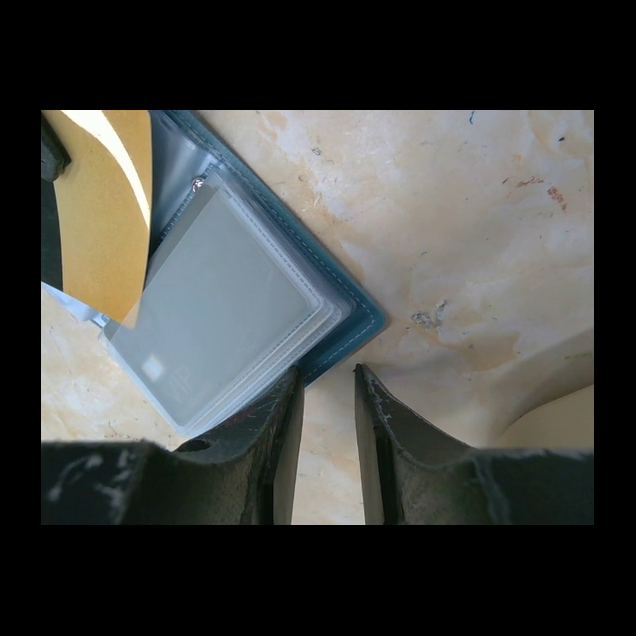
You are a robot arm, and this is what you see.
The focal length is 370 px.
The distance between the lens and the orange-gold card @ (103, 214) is 132 mm.
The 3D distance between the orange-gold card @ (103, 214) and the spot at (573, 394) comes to 174 mm.
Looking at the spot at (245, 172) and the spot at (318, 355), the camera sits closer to the spot at (245, 172).
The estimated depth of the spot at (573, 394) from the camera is 123 mm.
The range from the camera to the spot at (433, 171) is 113 mm.
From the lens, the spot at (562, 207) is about 107 mm away.
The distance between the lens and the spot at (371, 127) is 114 mm.
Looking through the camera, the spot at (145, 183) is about 122 mm away.
